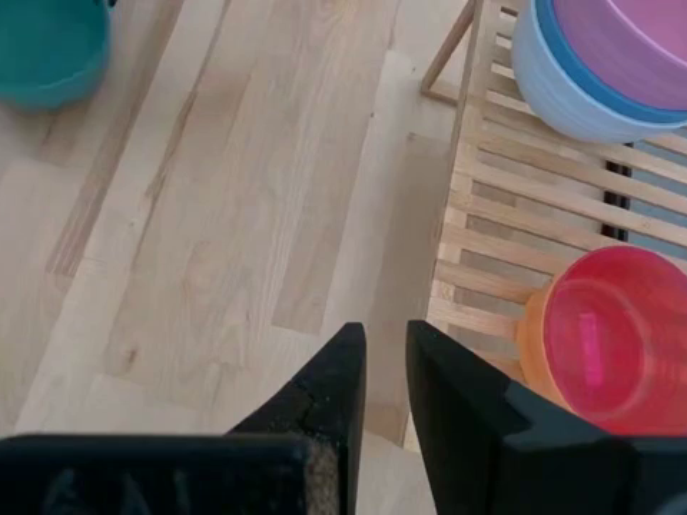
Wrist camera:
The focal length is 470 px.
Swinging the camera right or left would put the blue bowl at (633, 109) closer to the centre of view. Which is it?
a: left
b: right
b
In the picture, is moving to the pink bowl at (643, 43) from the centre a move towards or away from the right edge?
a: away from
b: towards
b
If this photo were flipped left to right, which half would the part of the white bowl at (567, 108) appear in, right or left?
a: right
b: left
b
